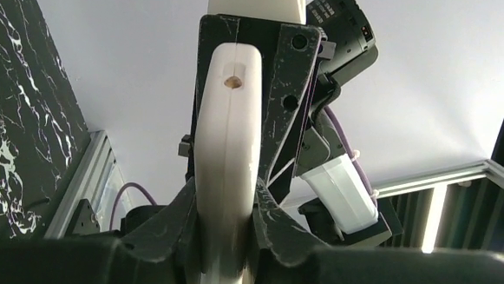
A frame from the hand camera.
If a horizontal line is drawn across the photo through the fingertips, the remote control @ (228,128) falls above it.
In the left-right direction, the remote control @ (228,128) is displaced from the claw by 0.2 centimetres to the right.
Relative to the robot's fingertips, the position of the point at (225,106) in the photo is higher.
